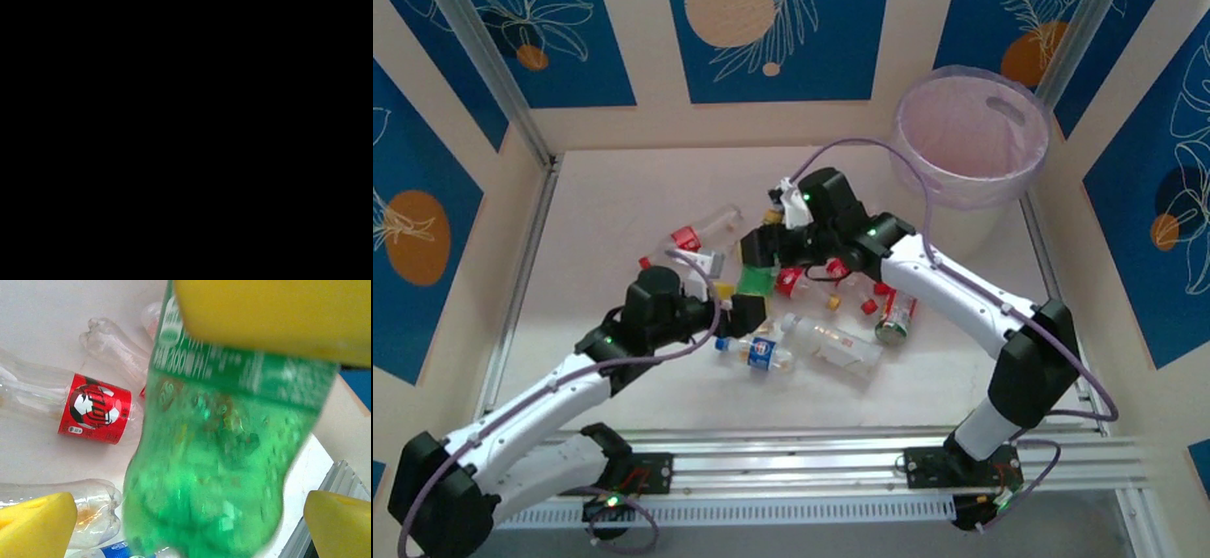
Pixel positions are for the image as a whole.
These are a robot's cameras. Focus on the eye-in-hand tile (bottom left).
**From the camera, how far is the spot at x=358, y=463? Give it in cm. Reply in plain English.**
The spot at x=358, y=463 has a depth from the camera of 63.8 centimeters.

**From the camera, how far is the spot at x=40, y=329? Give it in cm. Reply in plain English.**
The spot at x=40, y=329 has a depth from the camera of 32.6 centimeters.

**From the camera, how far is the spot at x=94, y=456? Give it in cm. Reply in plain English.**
The spot at x=94, y=456 has a depth from the camera of 27.7 centimeters.

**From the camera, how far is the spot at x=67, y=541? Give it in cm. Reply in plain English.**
The spot at x=67, y=541 has a depth from the camera of 9.0 centimeters.

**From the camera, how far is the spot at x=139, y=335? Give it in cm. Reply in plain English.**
The spot at x=139, y=335 has a depth from the camera of 43.9 centimeters.

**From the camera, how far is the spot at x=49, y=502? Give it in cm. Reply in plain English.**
The spot at x=49, y=502 has a depth from the camera of 8.1 centimeters.

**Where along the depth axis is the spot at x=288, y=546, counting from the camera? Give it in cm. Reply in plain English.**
The spot at x=288, y=546 appears at a camera distance of 36.4 centimeters.

